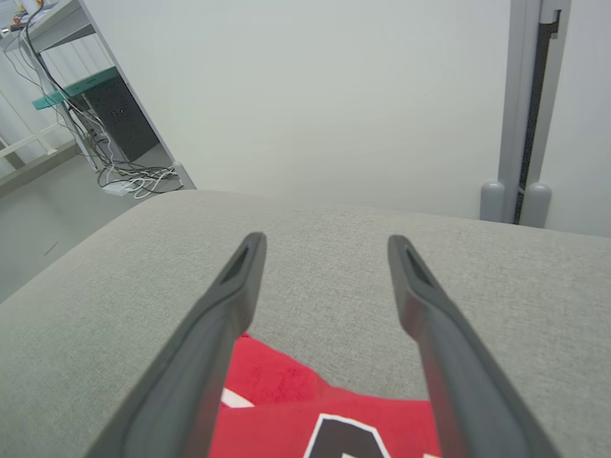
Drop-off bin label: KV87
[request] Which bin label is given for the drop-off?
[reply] The drop-off bin label is KV87.
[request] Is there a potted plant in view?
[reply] No, there isn't.
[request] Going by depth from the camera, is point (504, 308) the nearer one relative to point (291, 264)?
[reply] Yes.
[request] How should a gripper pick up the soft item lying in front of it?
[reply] Pinch a loose edge gently and lift slowly so the fabric doesn't snag or bunch up.
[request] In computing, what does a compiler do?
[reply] A compiler translates source code written by a programmer into a lower-level form, such as machine code, that a computer can run.
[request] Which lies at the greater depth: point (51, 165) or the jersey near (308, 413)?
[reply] Point (51, 165).
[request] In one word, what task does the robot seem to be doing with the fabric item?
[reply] Folding
